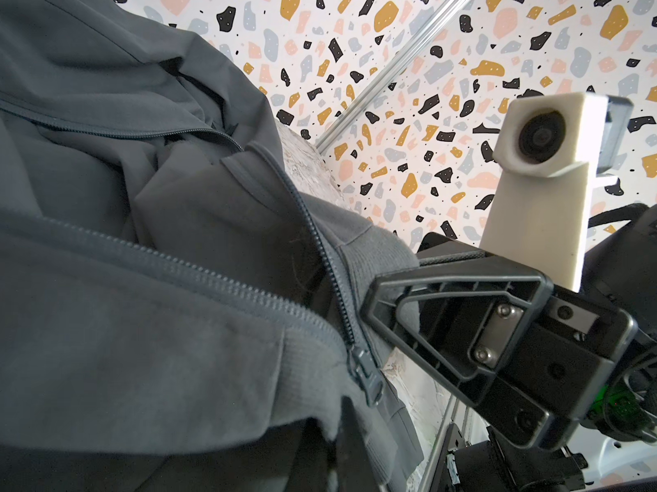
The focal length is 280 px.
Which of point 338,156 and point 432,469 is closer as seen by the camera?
point 432,469

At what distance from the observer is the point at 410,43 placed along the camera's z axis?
30.11 inches

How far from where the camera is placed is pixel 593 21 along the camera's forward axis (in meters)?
0.622

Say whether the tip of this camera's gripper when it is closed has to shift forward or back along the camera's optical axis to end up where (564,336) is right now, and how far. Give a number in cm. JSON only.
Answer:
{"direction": "forward", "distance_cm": 2.8}

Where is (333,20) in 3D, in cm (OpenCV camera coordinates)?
(1.0, -46.1, 62.8)

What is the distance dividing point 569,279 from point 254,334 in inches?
5.58

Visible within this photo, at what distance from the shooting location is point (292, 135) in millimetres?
751

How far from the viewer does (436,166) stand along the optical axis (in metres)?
0.751

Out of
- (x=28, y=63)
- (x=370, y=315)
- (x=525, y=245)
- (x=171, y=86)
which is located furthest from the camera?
(x=171, y=86)

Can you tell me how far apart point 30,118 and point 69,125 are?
0.019m

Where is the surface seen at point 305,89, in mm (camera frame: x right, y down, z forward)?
(-60, -374, 728)

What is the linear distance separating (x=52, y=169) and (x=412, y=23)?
82.6 centimetres

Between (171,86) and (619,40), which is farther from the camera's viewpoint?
(619,40)

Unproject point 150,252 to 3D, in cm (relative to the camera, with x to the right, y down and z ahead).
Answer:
(-4.1, 0.2, 6.4)

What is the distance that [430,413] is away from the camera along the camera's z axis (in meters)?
0.447

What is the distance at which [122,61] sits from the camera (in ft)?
0.810

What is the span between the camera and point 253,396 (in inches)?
2.58

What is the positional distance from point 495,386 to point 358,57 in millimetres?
794

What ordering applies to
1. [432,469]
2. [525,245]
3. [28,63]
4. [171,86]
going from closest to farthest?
[525,245] < [28,63] < [171,86] < [432,469]

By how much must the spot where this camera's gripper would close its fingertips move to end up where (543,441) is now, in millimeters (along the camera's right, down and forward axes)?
(92, 22, 22)

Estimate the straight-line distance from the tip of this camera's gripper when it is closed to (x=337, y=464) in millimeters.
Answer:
27

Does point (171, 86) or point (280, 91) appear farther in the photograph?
point (280, 91)

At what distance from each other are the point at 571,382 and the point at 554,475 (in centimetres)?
29.4

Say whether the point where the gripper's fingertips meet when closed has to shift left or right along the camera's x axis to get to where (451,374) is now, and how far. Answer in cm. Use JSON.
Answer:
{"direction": "right", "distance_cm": 5.6}

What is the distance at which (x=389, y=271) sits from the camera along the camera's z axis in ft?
0.351

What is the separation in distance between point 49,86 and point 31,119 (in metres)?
0.029

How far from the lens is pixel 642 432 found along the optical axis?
0.181m
